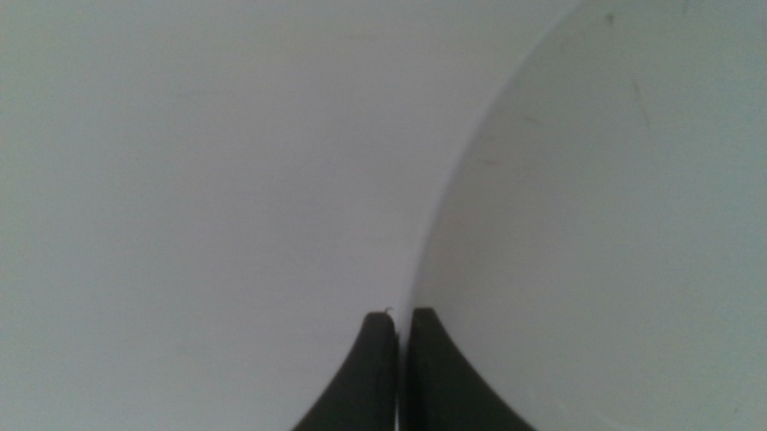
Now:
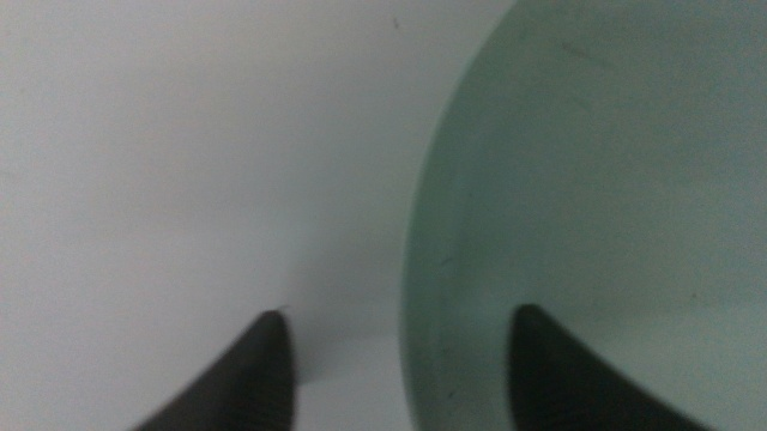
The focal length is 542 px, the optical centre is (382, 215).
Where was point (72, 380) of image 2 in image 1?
out of view
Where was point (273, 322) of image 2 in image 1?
on the gripper
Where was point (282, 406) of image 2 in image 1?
on the gripper
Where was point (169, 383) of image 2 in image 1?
out of view
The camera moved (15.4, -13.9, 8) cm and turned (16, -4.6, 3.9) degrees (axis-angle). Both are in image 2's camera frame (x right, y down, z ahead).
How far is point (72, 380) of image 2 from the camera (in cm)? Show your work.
Match in image 1: out of view, so can't triangulate
Depth by eye: about 13.1 cm
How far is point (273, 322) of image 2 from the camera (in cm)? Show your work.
Match in image 1: it moves with the camera, so can't triangulate
Depth by eye: about 11.3 cm
